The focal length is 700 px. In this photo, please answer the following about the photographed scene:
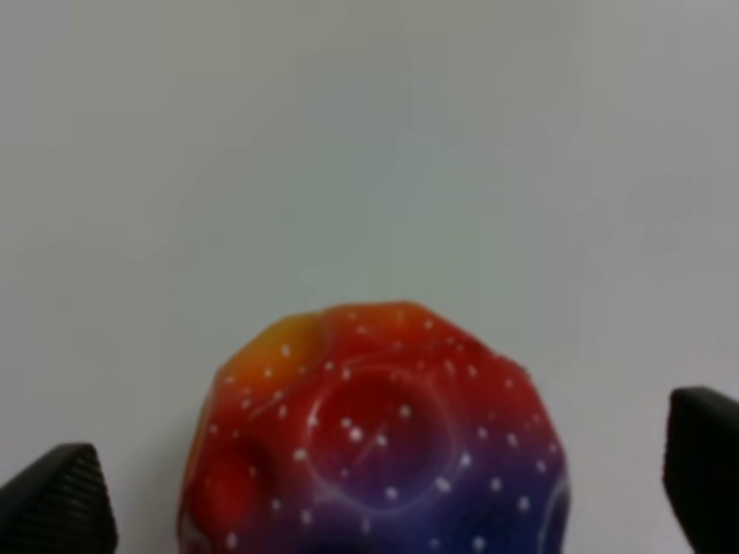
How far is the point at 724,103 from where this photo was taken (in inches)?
8.70

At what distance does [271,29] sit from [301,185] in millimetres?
65

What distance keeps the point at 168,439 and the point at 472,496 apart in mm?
87

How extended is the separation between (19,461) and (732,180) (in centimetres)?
20.1

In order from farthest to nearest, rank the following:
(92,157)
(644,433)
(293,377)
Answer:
(92,157) > (644,433) > (293,377)

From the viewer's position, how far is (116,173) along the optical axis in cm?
20.0

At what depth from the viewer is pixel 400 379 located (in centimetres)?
10.5

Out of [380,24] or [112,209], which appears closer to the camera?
[112,209]

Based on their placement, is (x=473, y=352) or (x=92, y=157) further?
(x=92, y=157)

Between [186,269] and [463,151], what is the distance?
87 mm

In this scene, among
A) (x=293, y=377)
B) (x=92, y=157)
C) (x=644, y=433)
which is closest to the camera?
(x=293, y=377)

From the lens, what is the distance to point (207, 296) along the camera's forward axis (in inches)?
7.08

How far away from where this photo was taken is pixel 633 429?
16.5cm

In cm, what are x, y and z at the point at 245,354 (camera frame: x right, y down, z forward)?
(-2.1, 1.4, 11.9)

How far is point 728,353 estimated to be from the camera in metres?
0.18

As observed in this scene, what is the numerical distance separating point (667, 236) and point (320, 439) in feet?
0.44

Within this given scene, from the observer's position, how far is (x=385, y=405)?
4.02 inches

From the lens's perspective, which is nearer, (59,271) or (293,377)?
(293,377)

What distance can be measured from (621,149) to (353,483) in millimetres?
152

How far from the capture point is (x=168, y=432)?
6.35 inches

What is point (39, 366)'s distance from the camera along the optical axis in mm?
168

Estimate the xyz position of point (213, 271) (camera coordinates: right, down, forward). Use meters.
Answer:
(-0.041, 0.000, 0.184)

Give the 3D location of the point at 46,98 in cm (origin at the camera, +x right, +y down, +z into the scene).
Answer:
(-9.7, -5.2, 21.4)
